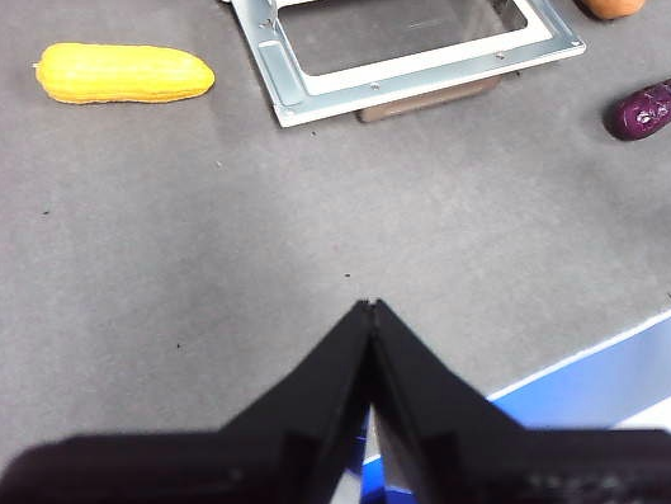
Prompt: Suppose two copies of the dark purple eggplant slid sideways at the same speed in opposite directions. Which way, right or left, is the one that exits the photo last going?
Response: left

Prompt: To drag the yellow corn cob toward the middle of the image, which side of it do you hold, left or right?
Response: right

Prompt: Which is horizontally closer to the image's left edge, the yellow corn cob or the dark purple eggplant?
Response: the yellow corn cob

